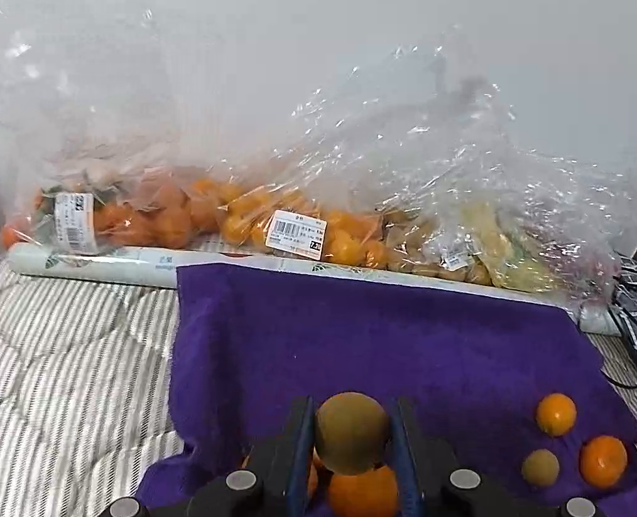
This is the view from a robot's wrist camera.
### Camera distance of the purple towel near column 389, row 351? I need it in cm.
approximately 29 cm

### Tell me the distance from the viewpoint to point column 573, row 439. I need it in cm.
approximately 23 cm

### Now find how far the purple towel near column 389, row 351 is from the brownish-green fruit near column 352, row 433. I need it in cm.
approximately 20 cm

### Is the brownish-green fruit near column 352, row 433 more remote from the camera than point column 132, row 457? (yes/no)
no

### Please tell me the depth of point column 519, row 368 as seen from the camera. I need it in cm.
approximately 30 cm

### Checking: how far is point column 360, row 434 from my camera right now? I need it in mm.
approximately 103 mm

